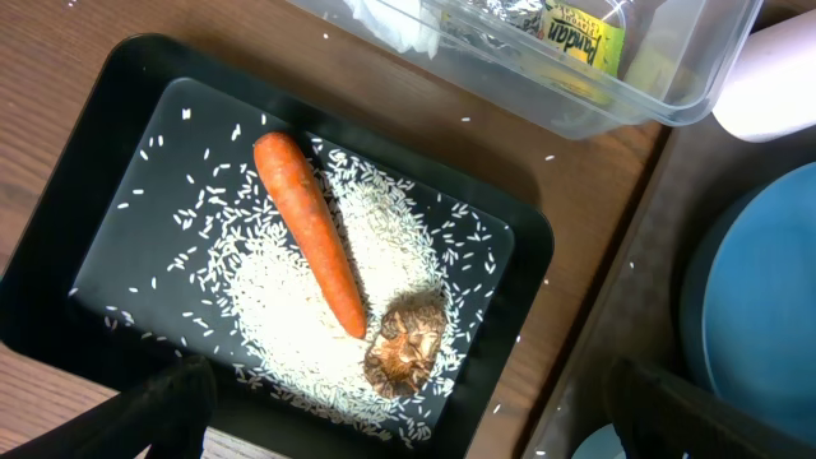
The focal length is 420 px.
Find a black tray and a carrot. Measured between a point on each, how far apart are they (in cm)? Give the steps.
Black tray: at (160, 78), depth ≈ 25.4 cm
Carrot: at (282, 165), depth ≈ 24.0 cm
Offset in the image plane ≈ 9.9 cm
Depth offset = 25.4 − 24.0 = 1.4 cm
Total distance = √(offset in the image plane² + depth offset²) = √(9.9² + 1.4²) = 10.0 cm
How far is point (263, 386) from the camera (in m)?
0.27
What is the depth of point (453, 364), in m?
0.28
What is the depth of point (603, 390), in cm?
28.7
